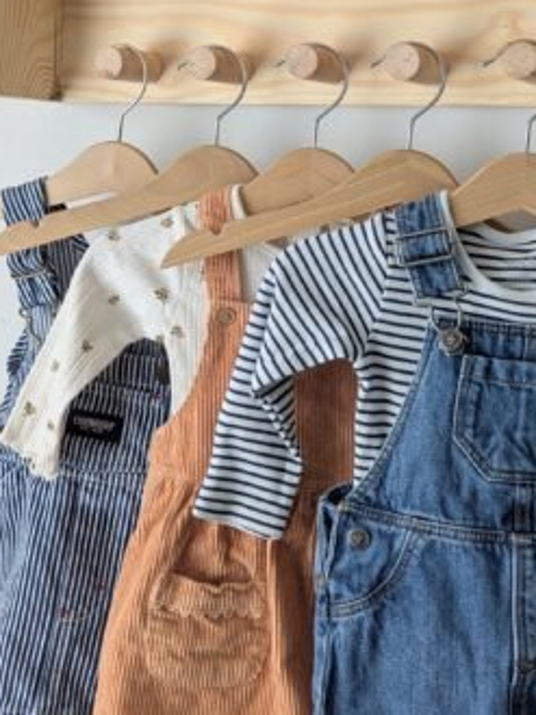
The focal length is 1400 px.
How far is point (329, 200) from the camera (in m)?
1.065
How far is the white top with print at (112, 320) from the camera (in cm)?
116.8
